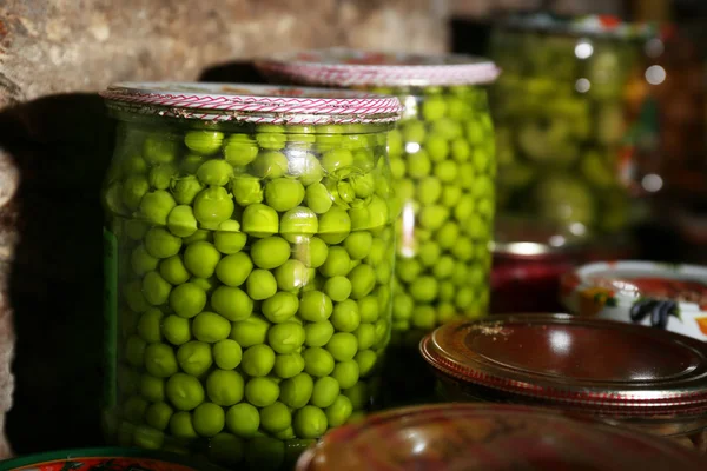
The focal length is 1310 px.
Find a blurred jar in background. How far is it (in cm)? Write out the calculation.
Pixel: (566, 118)
Edge pixels: (561, 19), (573, 226)
Size in the image = sqrt((573 - 561)^2 + (226 - 19)^2) = 207 px
Actual size ≈ 9.7 cm
Distance = focal length * actual size / size in the image = 1310 * 9.7 / 207 = 61.4 cm
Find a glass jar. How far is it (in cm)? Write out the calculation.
Pixel: (425, 186)
Edge pixels: (404, 55), (429, 391)
Size in the image = sqrt((429 - 404)^2 + (391 - 55)^2) = 337 px
Actual size ≈ 11.9 cm
Distance = focal length * actual size / size in the image = 1310 * 11.9 / 337 = 46.3 cm
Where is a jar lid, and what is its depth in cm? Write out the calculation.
Pixel: (252, 104)
Edge pixels: (101, 94), (401, 111)
Size in the image = sqrt((401 - 101)^2 + (111 - 94)^2) = 300 px
Actual size ≈ 8.7 cm
Distance = focal length * actual size / size in the image = 1310 * 8.7 / 300 = 38.0 cm
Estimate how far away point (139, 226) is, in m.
0.392
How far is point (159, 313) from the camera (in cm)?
39.1
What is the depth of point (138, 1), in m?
0.453
